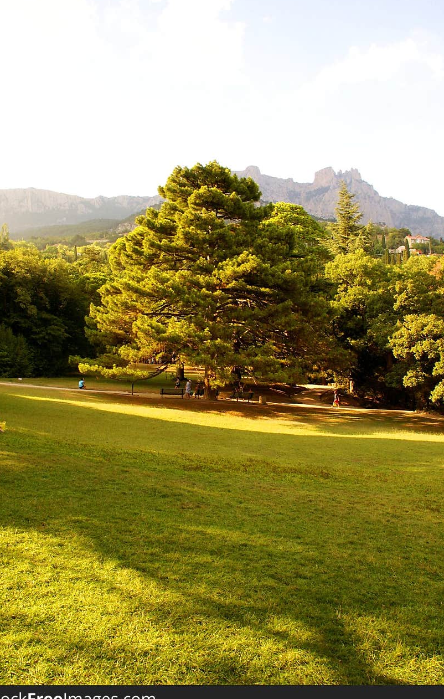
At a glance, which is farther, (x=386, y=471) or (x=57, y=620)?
(x=386, y=471)

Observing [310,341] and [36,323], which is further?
[36,323]

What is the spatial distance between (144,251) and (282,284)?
843 centimetres

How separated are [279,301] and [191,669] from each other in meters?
22.5

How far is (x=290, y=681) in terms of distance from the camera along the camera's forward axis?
141 inches

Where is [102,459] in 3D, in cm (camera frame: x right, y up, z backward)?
(-269, -247, -993)

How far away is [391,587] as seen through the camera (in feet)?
17.0

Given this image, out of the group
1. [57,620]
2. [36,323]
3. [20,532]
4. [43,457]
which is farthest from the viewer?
[36,323]

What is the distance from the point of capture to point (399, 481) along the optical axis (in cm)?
987

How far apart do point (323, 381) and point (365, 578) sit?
123ft

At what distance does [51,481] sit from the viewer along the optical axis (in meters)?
8.09

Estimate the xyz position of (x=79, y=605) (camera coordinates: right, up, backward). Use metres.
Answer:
(-1.39, -2.50, -4.36)

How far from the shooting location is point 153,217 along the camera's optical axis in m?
27.8

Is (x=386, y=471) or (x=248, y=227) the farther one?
(x=248, y=227)

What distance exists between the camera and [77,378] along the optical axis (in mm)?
38440

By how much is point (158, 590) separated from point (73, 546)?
1492mm

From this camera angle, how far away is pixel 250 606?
14.8 feet

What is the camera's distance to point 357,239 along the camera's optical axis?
65.1m

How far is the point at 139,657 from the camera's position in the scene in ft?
12.1

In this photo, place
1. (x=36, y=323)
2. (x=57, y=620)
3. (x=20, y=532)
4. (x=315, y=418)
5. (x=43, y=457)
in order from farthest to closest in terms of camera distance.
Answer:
1. (x=36, y=323)
2. (x=315, y=418)
3. (x=43, y=457)
4. (x=20, y=532)
5. (x=57, y=620)

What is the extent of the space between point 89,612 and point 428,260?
140 feet

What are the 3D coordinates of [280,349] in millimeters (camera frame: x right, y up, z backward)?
(3490, 3, -26169)

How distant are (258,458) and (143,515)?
16.9 feet
